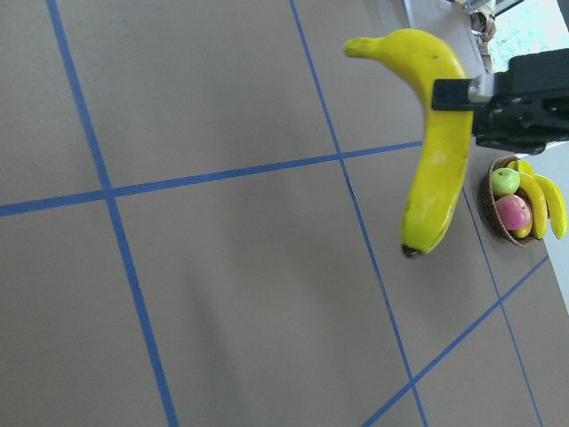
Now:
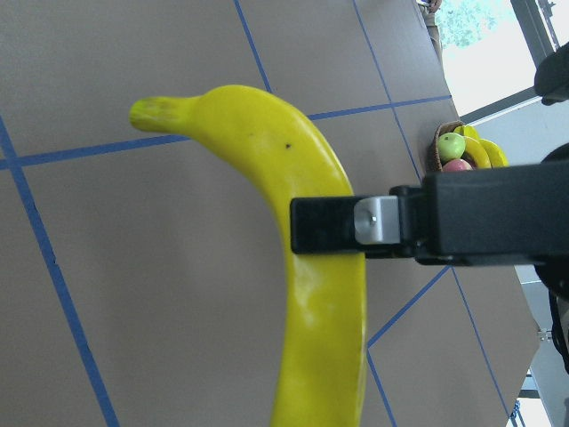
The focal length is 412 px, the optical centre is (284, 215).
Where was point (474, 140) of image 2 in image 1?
[528, 175]
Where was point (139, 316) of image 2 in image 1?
[207, 341]
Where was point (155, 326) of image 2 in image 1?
[220, 352]
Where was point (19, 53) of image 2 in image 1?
[116, 95]
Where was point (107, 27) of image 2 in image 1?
[190, 69]
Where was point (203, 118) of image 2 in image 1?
moved
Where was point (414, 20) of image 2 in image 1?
[470, 53]
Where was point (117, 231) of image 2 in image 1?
[192, 260]
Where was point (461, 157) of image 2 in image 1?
[515, 192]
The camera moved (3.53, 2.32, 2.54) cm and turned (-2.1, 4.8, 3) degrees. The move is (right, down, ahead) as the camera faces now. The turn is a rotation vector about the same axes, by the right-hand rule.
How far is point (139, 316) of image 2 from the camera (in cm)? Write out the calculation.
Same point in image 1: (207, 341)
Lens distortion: small
With the camera's turn undone = (207, 341) rotated by (2.1, -4.8, -3) degrees = (178, 332)
Disparity in x = 178 - 139 = 39 px
Pixels from centre = 178 - 284 = -106 px
Depth = (focal length · move right - pixels from centre · move ahead) / disparity = (412 · 3.53 - (-106) · 2.54) / 39 = (1454.36 - (-269.24)) / 39 = 1723.6 / 39 = 44.2 cm
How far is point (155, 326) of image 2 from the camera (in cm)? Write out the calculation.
Same point in image 1: (220, 352)
Lens distortion: small
With the camera's turn undone = (220, 352) rotated by (2.1, -4.8, -3) degrees = (192, 342)
Disparity in x = 192 - 155 = 37 px
Pixels from centre = 192 - 284 = -92 px
Depth = (focal length · move right - pixels from centre · move ahead) / disparity = (412 · 3.53 - (-92) · 2.54) / 37 = (1454.36 - (-233.68)) / 37 = 1688.04 / 37 = 45.6 cm
